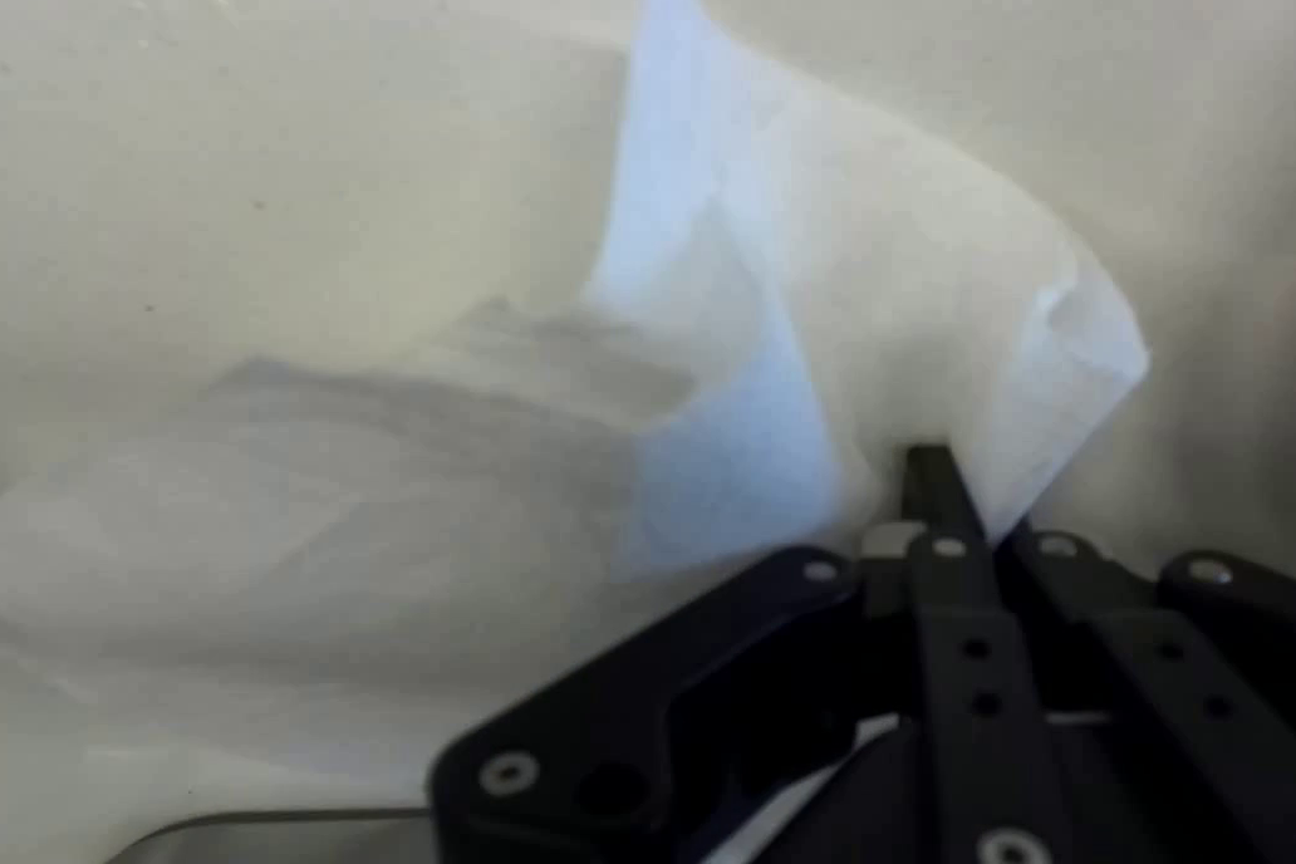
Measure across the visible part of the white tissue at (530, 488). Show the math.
True size ≈ 17.4 cm
Endpoints: (210, 743), (954, 152)
Apparent size = √((954 − 210)² + (743 − 152)²) = 950 px
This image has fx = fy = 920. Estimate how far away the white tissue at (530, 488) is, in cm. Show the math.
Distance from the camera = focal length × true size / apparent size = 920 × 17.4 / 950 = 16.9 cm
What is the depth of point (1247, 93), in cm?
15.0
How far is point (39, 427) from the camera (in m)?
0.153
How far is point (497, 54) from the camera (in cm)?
13.6
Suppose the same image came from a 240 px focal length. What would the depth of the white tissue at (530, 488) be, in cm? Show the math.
Distance from the camera = focal length × true size / apparent size = 240 × 17.4 / 950 = 4.4 cm
